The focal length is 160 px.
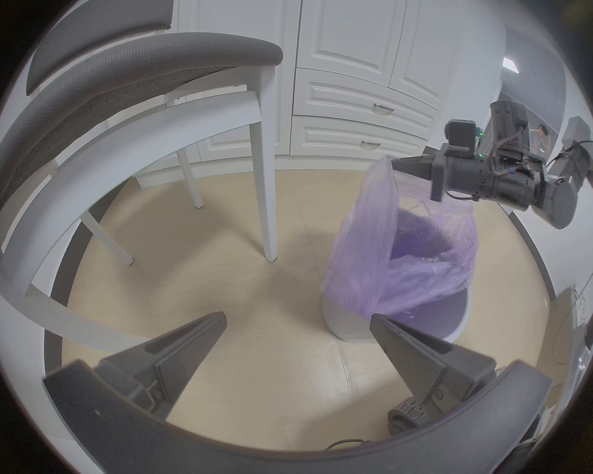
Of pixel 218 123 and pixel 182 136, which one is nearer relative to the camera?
pixel 182 136

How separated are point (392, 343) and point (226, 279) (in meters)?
0.41

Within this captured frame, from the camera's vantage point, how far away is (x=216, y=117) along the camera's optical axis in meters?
0.12

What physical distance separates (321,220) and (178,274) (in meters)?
0.49

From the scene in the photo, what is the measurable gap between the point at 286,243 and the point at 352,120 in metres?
0.60

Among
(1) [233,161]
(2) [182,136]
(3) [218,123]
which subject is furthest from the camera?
(1) [233,161]

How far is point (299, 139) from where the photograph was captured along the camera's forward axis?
0.63 metres

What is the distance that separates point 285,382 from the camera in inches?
10.40

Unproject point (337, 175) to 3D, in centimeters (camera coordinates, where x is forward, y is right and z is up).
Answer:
(76.4, 21.0, 31.8)

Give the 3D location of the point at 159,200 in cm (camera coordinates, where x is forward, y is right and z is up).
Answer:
(57.4, -61.8, 17.0)

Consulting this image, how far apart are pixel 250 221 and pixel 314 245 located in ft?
0.75

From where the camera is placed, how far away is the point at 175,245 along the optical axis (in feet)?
1.47

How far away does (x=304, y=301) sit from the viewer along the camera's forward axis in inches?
15.01

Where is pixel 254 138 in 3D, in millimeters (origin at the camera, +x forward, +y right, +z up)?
(192, -57, 135)

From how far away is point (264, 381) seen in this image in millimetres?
261

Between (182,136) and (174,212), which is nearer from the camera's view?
(182,136)

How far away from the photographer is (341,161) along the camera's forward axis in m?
0.76

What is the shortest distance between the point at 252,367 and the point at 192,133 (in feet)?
1.34

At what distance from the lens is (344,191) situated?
680 millimetres

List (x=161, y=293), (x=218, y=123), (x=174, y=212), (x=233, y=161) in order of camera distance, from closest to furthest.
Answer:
(x=218, y=123) < (x=161, y=293) < (x=174, y=212) < (x=233, y=161)

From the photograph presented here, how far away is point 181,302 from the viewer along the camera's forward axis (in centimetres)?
34.4

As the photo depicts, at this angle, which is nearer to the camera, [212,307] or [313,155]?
[212,307]

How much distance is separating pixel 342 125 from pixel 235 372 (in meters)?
0.91
